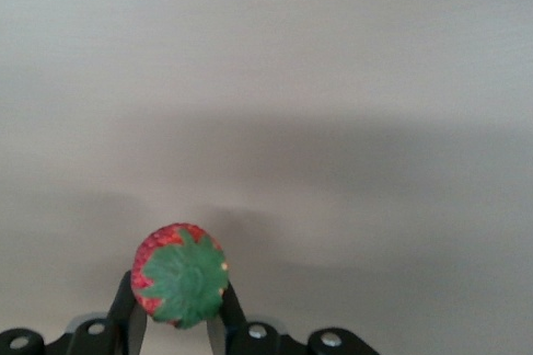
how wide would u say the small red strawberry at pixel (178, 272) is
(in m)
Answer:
I'd say 0.03 m.
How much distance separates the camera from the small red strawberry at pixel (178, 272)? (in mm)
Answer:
The depth is 132 mm.
